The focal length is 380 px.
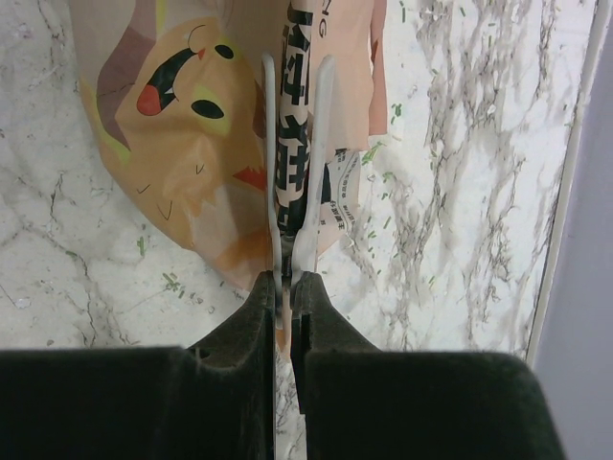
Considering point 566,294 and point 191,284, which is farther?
point 566,294

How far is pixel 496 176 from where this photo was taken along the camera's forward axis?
39.4cm

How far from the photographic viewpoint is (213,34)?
14.9 cm

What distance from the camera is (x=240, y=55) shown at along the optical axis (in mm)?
146

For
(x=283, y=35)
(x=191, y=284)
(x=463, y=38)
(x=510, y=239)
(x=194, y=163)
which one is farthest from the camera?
(x=510, y=239)

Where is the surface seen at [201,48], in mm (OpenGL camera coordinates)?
(-43, 73, -150)

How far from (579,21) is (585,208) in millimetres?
218

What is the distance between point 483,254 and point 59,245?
0.395 metres

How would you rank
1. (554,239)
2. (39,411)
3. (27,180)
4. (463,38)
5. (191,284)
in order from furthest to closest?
(554,239), (463,38), (191,284), (27,180), (39,411)

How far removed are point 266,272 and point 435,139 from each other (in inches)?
10.11

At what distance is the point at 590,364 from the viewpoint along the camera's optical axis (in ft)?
1.627

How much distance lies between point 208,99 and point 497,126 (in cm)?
32.2

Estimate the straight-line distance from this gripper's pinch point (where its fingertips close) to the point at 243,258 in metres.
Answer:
0.041

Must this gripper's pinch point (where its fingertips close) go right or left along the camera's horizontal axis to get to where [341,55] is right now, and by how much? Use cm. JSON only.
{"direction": "right", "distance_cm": 2.0}

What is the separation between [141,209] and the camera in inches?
7.30

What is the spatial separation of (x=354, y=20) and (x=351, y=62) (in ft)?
0.052

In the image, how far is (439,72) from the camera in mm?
320

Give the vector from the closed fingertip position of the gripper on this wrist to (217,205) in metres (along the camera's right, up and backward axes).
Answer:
(-0.035, 0.030, -0.026)

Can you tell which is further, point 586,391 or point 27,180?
point 586,391

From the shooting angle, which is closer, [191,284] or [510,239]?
[191,284]

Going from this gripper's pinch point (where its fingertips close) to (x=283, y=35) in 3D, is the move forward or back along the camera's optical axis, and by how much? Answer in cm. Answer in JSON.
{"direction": "back", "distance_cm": 3.5}

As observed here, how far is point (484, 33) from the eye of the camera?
0.332 m

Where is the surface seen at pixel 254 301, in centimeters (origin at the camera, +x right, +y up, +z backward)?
(-1.5, -2.0, -10.8)

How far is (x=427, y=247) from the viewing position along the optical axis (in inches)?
14.66

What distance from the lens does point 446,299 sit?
0.408 m

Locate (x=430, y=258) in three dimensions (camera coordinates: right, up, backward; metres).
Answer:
(0.123, -0.027, -0.378)
